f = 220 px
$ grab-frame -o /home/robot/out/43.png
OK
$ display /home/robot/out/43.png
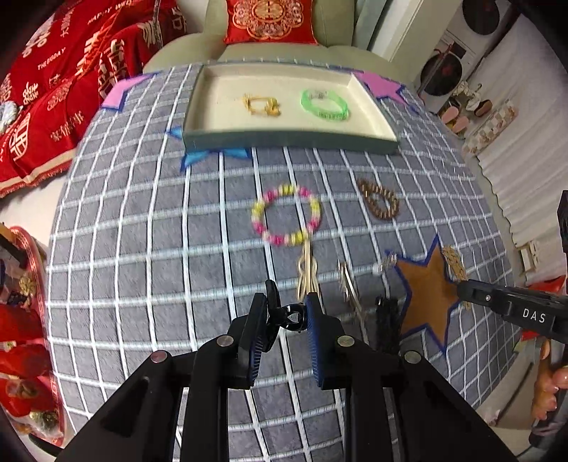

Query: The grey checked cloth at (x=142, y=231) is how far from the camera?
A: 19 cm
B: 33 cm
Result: A: 19 cm
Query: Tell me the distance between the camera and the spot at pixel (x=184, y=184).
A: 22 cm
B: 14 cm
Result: A: 22 cm
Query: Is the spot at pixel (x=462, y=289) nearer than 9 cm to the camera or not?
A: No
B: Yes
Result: A: No
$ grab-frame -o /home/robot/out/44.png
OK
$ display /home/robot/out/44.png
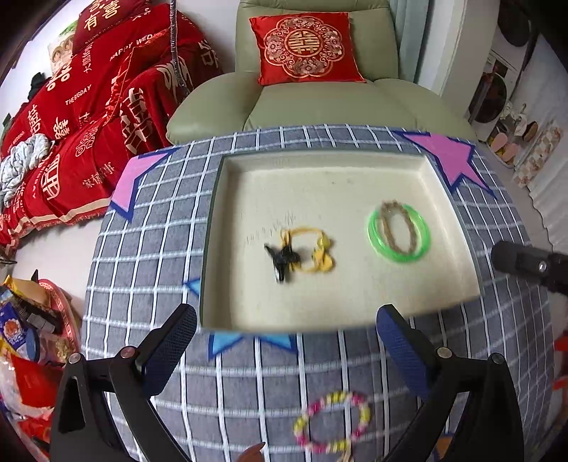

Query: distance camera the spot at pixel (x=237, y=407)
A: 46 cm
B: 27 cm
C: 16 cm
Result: C: 16 cm
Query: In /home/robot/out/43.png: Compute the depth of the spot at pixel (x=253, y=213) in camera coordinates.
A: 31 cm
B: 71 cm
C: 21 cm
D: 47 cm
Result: C: 21 cm
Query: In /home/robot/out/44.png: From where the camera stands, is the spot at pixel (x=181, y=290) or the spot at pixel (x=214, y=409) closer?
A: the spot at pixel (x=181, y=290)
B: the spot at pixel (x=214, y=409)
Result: B: the spot at pixel (x=214, y=409)
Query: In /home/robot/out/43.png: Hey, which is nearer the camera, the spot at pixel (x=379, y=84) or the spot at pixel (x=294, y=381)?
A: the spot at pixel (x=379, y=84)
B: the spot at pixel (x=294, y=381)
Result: B: the spot at pixel (x=294, y=381)
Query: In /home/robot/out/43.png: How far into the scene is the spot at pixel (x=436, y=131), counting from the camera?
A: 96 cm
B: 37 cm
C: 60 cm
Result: B: 37 cm
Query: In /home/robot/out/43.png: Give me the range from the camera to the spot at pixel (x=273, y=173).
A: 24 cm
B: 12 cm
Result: A: 24 cm
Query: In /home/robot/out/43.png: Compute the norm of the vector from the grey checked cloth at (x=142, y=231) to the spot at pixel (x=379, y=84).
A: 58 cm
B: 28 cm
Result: A: 58 cm
